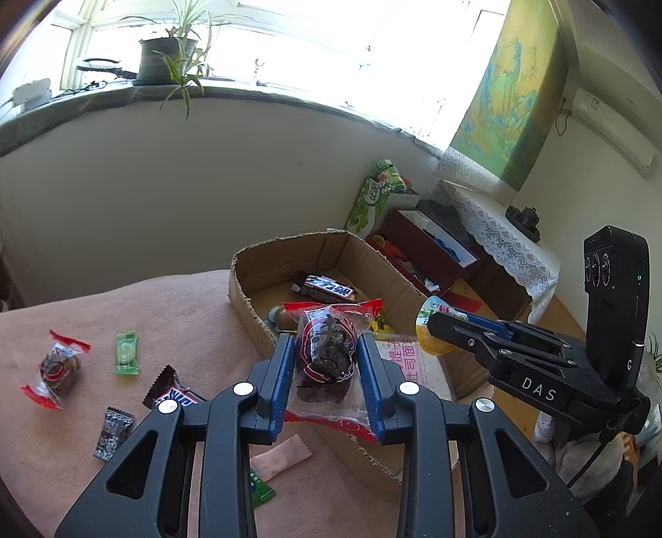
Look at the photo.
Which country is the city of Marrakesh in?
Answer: Marrakesh is in Morocco.
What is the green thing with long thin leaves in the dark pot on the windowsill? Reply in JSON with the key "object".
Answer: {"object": "potted plant"}
What's the distance to pixel column 271, row 294 from the camera position? A rough figure will do.
Answer: Approximately 285 mm.
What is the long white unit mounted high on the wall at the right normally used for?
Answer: It is an air conditioner, normally used to cool or heat the air in a room.
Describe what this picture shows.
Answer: A gripper holds a clear, red-edged snack packet over an open cardboard box, with other wrapped sweets scattered on a pink cloth in a room with a bright window.
